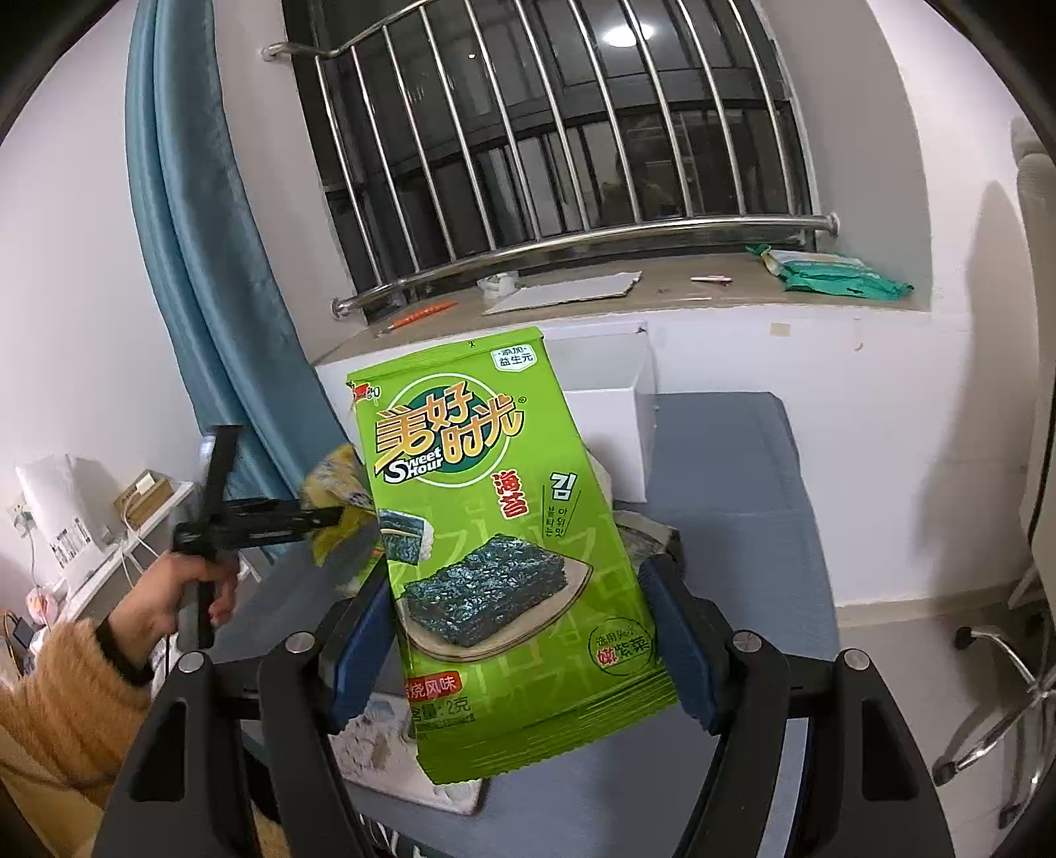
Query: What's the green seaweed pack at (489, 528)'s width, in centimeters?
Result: 6.4 centimeters.
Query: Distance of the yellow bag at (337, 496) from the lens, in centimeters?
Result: 37.0 centimeters.
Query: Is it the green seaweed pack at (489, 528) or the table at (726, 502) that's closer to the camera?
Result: The green seaweed pack.
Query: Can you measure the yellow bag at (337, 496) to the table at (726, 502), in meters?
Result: 0.371 meters.
